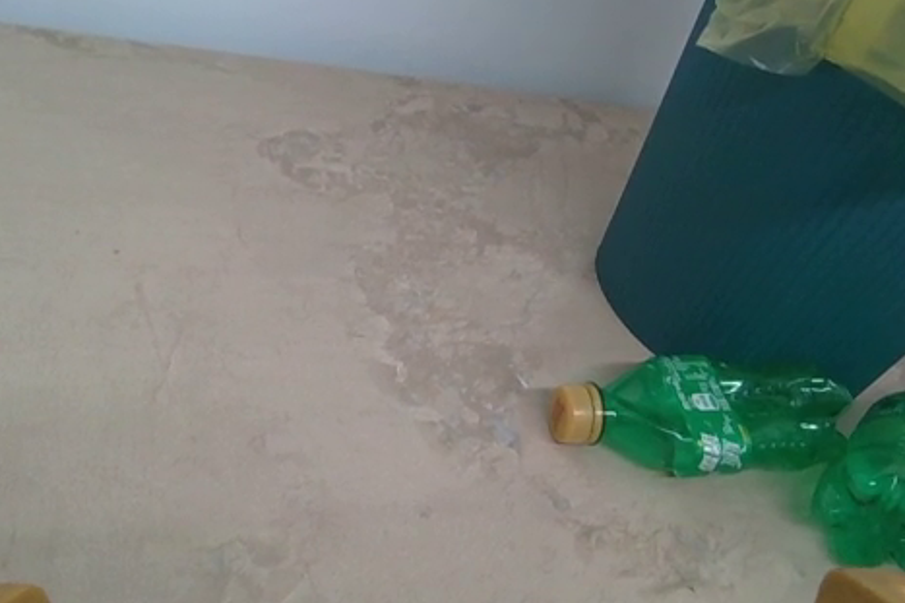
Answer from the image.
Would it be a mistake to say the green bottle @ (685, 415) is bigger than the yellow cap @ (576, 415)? no
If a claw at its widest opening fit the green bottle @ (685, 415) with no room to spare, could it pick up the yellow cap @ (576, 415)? yes
